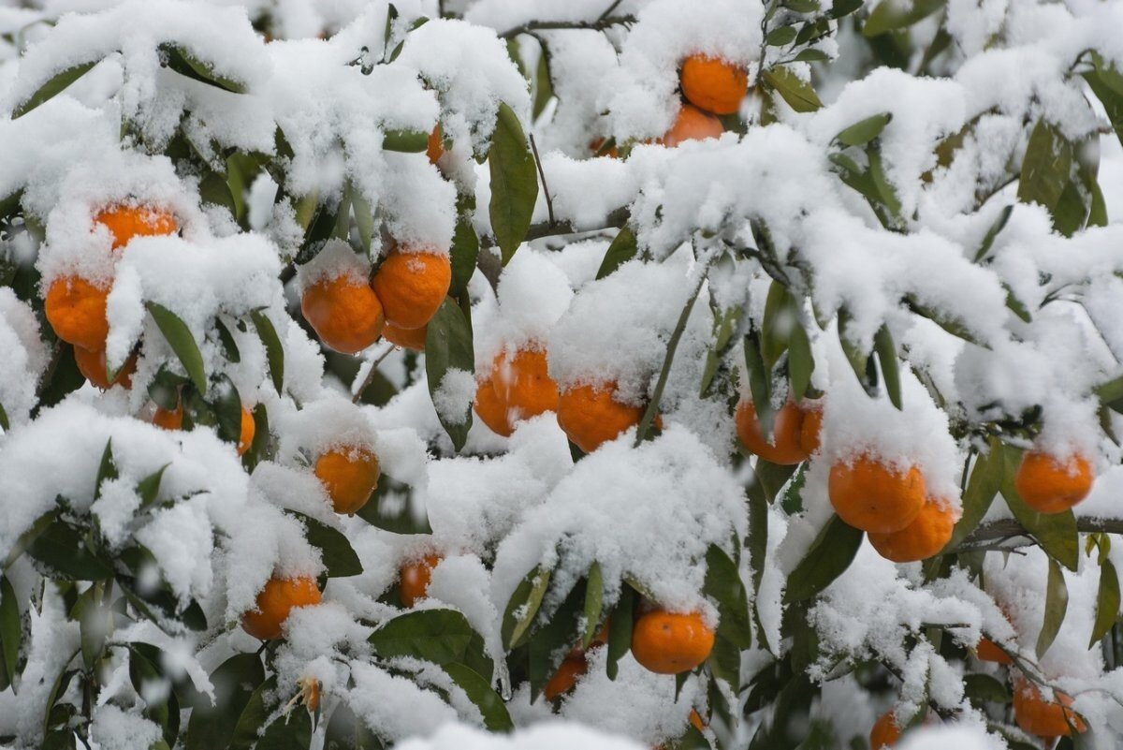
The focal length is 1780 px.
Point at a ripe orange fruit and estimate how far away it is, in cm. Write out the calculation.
Pixel: (875, 494)
Edge pixels: (826, 484), (923, 504)
Apparent span = √((923 - 826)² + (504 - 484)²) = 99 px
Real span ≈ 5.1 cm
Distance from the camera = focal length × real span / apparent span = 1780 × 5.1 / 99 = 91.7 cm
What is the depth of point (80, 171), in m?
0.940
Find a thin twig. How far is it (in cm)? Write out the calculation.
Pixel: (669, 359)
Edge pixels: (635, 446), (707, 261)
Apparent span = √((707 - 635)² + (446 - 261)²) = 199 px
Real span ≈ 10.3 cm
Distance from the camera = focal length × real span / apparent span = 1780 × 10.3 / 199 = 92.1 cm
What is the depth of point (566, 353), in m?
0.986
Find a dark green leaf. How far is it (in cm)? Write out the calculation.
Pixel: (511, 182)
Edge pixels: (504, 102), (509, 260)
Apparent span = √((509 - 504)² + (260 - 102)²) = 158 px
Real span ≈ 9.3 cm
Distance from the camera = focal length × real span / apparent span = 1780 × 9.3 / 158 = 104.8 cm
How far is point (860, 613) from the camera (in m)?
1.185
